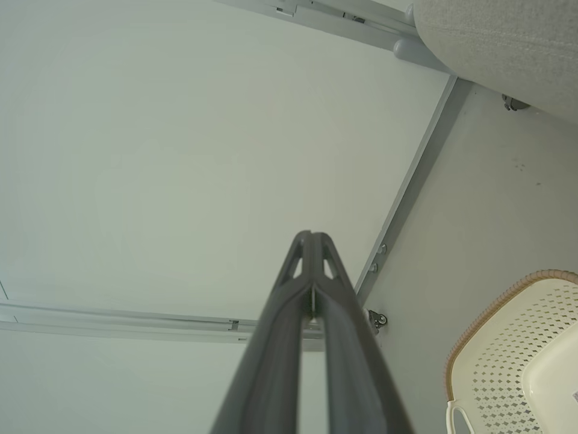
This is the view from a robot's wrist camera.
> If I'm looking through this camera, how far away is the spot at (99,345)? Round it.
roughly 93 centimetres
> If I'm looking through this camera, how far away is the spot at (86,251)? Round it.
roughly 90 centimetres
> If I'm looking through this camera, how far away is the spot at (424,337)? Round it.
roughly 76 centimetres
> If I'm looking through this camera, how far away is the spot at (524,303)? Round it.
roughly 38 centimetres
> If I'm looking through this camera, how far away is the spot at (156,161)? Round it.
roughly 76 centimetres
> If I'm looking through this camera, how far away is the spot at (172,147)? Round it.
roughly 74 centimetres
